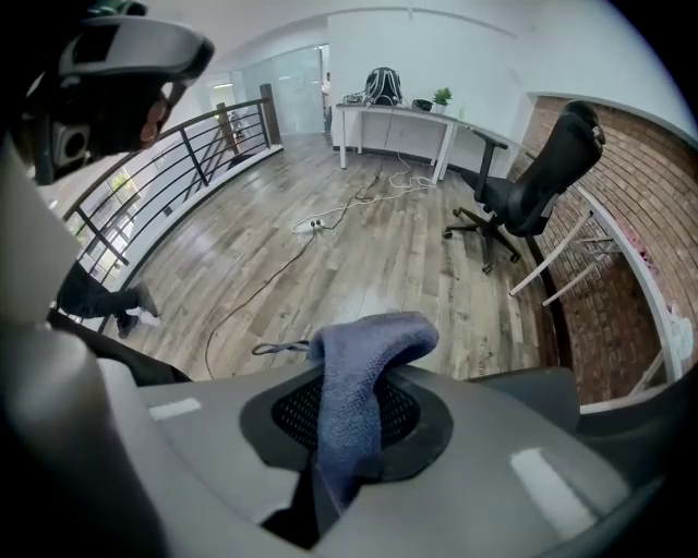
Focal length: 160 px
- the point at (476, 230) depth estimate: 0.96 m
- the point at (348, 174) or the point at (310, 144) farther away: the point at (310, 144)
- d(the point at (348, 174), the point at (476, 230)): 1.44 m
